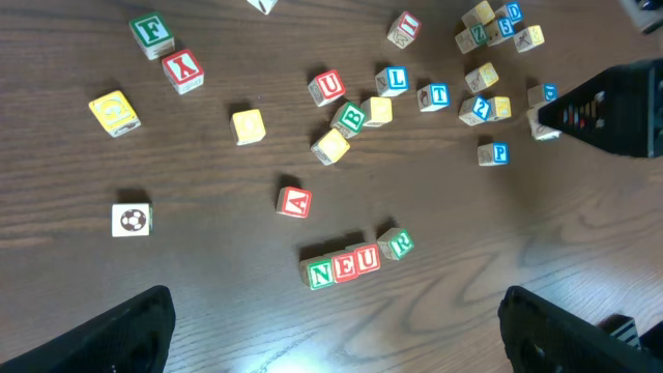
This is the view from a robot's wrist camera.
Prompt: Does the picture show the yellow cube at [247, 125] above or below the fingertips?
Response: Above.

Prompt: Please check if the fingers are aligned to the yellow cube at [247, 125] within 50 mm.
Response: No.

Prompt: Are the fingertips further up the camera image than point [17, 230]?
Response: No.

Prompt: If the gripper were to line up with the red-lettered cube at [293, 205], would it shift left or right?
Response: left

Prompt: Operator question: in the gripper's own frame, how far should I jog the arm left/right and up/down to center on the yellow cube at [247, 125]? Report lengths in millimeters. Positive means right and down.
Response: -93, 28

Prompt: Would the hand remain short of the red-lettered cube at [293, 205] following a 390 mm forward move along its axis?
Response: No.

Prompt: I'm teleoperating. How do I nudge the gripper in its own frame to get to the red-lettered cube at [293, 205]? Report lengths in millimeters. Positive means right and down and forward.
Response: -44, 111, 255

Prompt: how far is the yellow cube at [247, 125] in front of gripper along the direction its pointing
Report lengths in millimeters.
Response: 281

